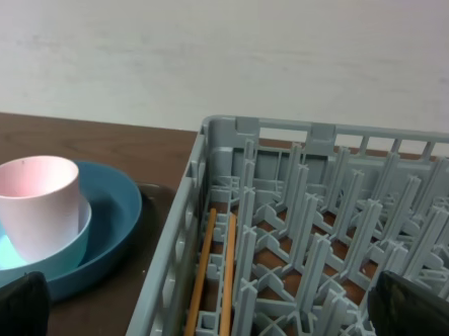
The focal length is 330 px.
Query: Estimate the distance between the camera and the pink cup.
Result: ~314 millimeters
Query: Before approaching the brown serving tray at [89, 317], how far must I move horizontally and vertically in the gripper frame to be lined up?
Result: Left: 96 millimeters; down: 144 millimeters
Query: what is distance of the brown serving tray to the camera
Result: ~270 millimeters
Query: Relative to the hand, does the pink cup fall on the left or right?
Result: Left
